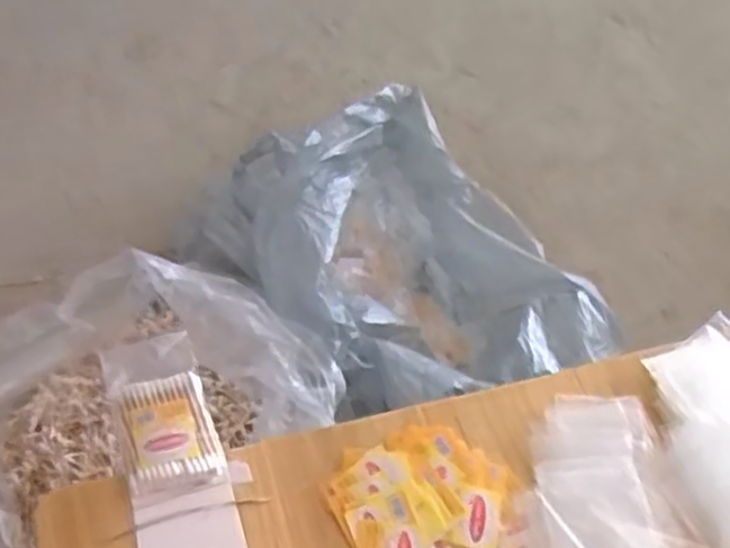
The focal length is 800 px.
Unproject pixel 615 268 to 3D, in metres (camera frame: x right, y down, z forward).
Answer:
(0.401, -0.010, 1.337)

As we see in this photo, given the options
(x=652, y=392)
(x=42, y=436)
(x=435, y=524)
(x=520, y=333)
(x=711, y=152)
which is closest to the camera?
(x=435, y=524)

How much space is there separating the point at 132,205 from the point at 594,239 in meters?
0.781

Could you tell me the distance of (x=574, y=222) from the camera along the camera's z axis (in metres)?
1.379

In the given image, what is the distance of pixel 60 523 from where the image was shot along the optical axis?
0.470 m

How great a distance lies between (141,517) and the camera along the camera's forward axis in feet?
1.588

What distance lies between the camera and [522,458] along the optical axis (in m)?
0.541

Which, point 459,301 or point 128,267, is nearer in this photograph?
point 128,267

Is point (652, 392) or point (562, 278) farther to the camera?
point (562, 278)

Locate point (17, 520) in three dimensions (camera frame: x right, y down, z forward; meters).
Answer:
(-0.375, 0.266, 0.839)

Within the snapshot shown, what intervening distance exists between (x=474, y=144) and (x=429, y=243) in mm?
281

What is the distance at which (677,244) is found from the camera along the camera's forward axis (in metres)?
1.359

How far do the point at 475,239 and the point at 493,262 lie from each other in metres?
0.041

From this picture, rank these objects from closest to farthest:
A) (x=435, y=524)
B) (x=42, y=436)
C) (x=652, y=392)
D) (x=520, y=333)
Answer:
(x=435, y=524), (x=652, y=392), (x=42, y=436), (x=520, y=333)

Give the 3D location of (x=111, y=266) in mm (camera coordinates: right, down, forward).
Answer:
(-303, -9, 934)

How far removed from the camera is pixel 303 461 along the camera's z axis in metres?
0.513

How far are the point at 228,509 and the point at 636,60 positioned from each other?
1.431 meters

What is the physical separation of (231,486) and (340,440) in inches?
2.99

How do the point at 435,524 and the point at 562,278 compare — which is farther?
the point at 562,278

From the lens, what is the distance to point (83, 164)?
53.22 inches

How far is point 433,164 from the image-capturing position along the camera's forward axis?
3.937 ft

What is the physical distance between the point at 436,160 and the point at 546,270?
0.795 feet

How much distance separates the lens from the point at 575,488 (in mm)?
522
